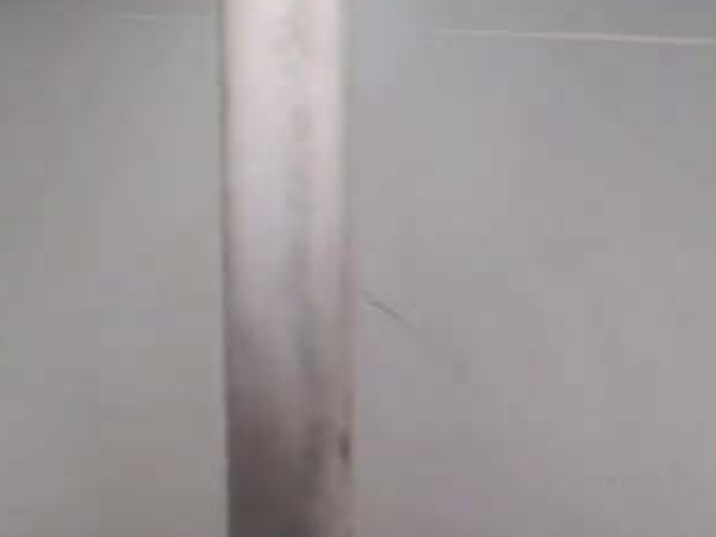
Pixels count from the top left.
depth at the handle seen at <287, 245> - 4 in
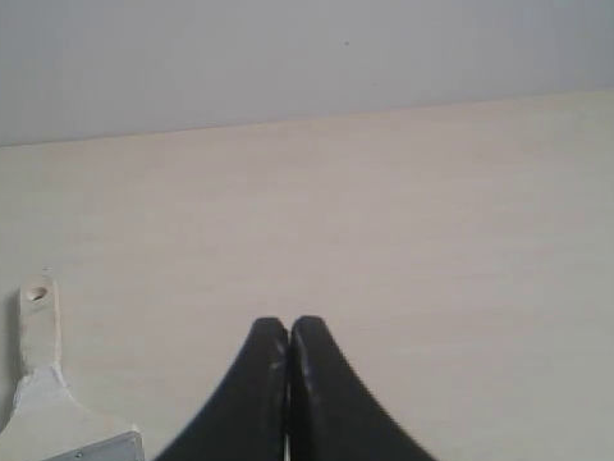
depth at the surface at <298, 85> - 26 in
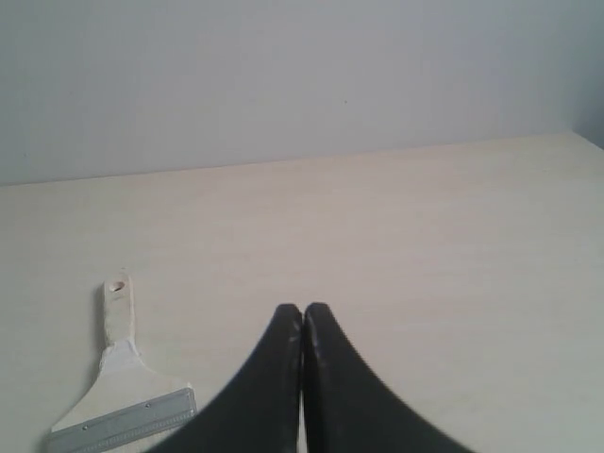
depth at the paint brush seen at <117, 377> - 14 in
